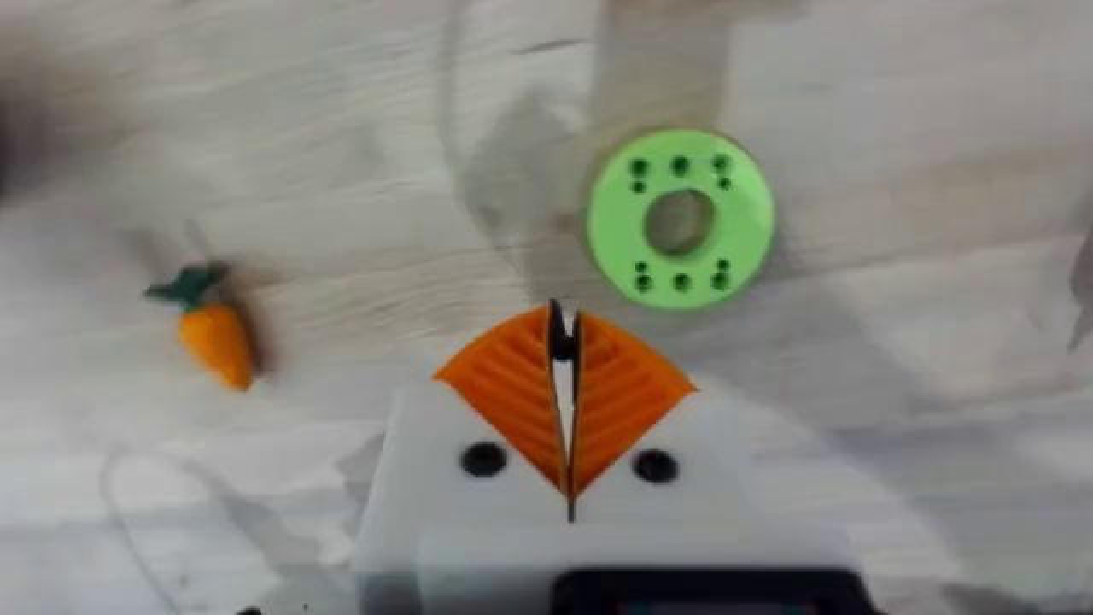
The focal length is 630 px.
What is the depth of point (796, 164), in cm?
30.8
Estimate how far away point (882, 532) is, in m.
0.38
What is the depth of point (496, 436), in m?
0.15
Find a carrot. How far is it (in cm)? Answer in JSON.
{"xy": [214, 339], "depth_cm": 33.7}
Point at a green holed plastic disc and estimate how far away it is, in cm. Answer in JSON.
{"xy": [673, 161], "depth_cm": 29.7}
